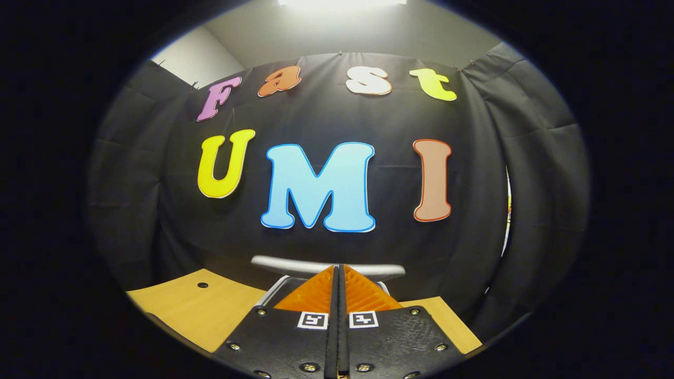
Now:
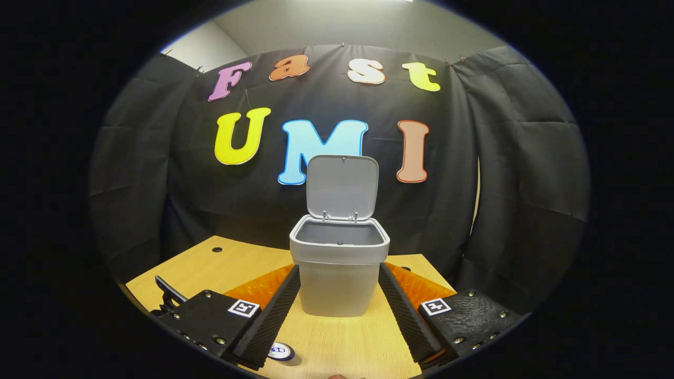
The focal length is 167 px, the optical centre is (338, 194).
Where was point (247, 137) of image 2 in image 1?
[229, 165]
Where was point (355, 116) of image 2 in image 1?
[358, 136]
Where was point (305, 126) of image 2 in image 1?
[293, 153]
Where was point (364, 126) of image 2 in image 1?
[369, 150]
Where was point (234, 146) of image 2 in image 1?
[215, 176]
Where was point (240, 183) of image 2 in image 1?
[223, 219]
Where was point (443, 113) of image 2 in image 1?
[464, 127]
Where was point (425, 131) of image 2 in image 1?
[446, 152]
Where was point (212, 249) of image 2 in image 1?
[198, 284]
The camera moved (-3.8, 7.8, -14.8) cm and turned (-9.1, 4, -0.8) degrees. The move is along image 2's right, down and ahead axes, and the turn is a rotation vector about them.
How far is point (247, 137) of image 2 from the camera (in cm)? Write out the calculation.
In image 1: (229, 165)
Lens distortion: too large to triangulate
Depth by eye: about 60.9 cm
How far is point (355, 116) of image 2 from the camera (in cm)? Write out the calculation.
In image 1: (358, 136)
Lens distortion: too large to triangulate
Depth by eye: about 59.9 cm
